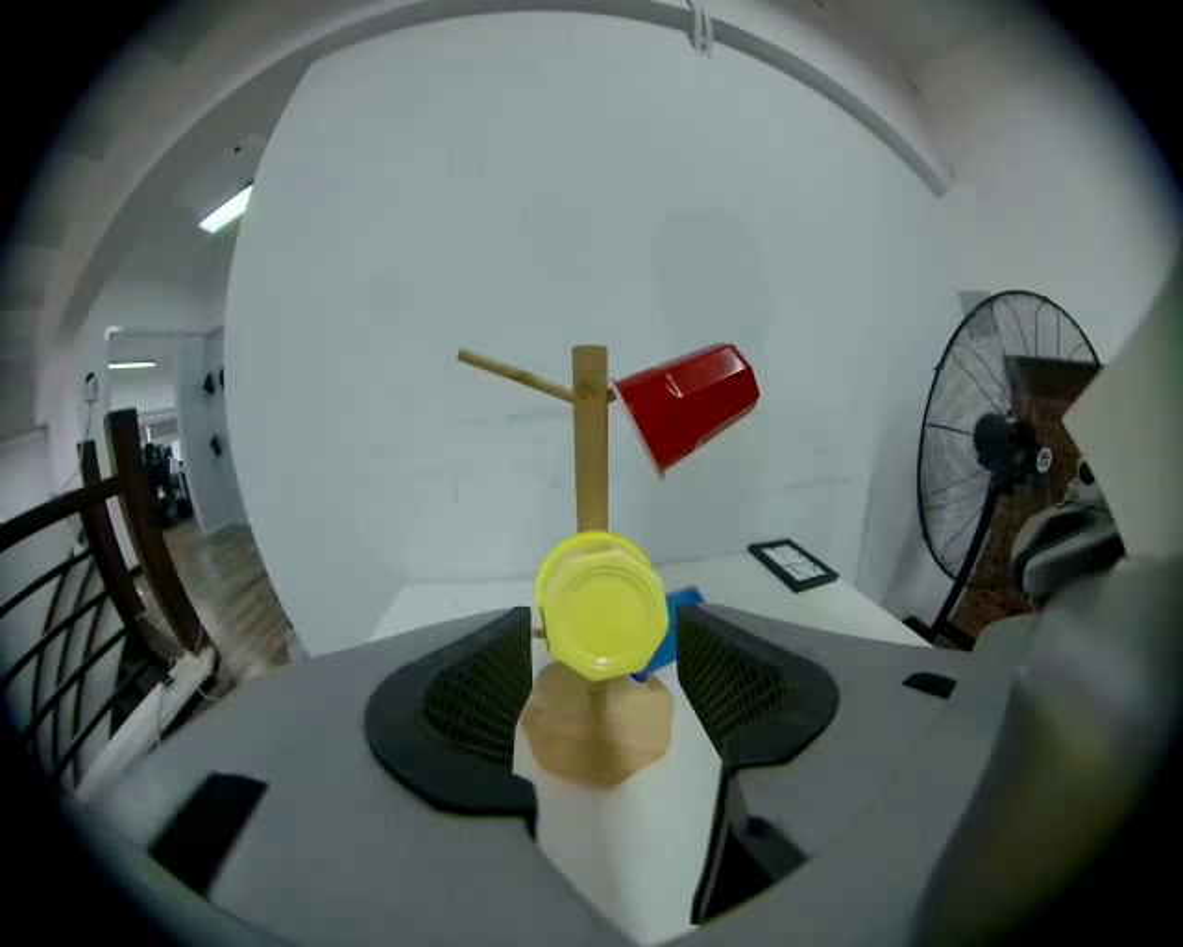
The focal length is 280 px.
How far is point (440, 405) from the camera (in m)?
0.391
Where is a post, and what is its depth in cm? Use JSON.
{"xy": [588, 359], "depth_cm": 15.1}
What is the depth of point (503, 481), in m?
0.434
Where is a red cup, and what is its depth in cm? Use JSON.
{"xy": [679, 402], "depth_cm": 14.7}
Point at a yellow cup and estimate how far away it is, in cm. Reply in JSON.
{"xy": [597, 590], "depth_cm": 9.4}
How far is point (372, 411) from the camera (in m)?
0.373
